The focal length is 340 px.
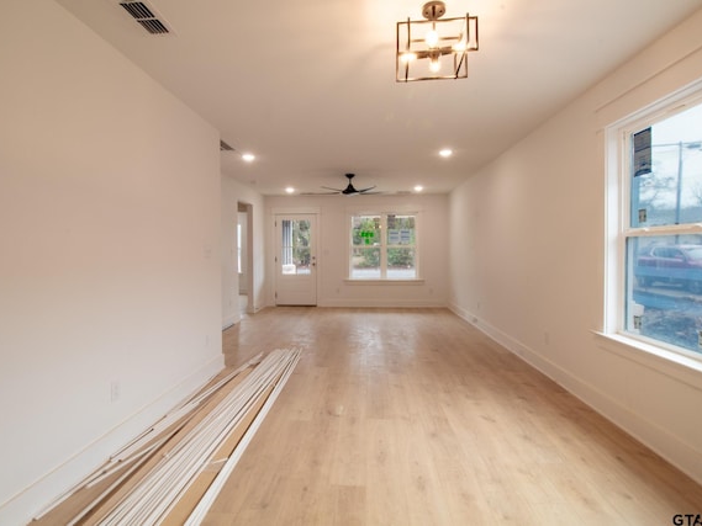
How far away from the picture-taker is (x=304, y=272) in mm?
7662

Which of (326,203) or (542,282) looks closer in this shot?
(542,282)

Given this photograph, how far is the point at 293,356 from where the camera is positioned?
3.99m

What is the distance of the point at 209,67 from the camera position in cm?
232

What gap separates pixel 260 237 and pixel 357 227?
2.12 meters

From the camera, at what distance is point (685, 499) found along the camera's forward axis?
172cm

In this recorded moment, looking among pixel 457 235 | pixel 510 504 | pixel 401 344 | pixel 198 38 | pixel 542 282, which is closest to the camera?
pixel 510 504

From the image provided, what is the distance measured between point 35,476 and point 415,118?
3.59 m

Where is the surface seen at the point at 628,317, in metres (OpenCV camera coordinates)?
(2.01, 0.39, 2.54)

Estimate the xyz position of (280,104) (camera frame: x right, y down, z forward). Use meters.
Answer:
(-0.60, -1.35, 2.88)

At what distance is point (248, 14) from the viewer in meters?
1.82

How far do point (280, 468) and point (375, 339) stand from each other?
3014 mm

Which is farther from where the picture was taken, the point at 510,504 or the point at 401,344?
the point at 401,344

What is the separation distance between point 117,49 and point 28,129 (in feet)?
2.92

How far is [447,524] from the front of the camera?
5.09 ft

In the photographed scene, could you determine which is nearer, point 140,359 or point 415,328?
point 140,359

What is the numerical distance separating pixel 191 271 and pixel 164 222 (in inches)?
22.1

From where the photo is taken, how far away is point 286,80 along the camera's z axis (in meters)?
2.50

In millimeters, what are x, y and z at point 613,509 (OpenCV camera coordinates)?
(1237, 1165, 1655)

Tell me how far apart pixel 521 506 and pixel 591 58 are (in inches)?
107

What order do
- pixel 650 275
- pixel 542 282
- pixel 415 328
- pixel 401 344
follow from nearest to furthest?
pixel 650 275, pixel 542 282, pixel 401 344, pixel 415 328

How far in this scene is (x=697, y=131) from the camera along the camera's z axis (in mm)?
2023

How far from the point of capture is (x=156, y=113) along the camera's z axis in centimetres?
249
